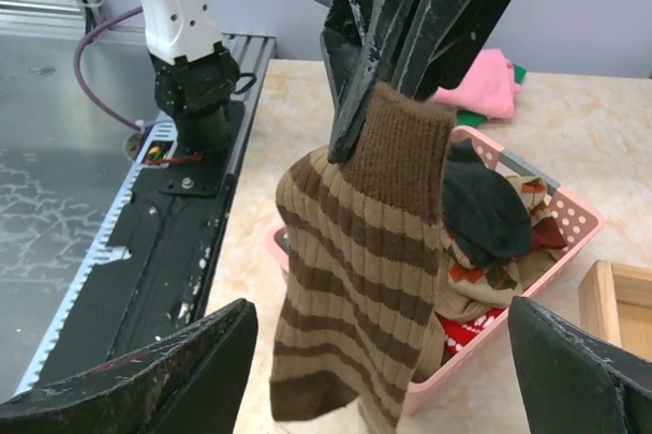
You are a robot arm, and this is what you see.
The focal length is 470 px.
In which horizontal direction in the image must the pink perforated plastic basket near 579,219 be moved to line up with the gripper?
left
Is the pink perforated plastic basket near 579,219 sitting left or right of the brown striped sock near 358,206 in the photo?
right
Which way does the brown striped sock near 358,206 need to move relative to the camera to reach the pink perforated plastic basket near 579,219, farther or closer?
farther
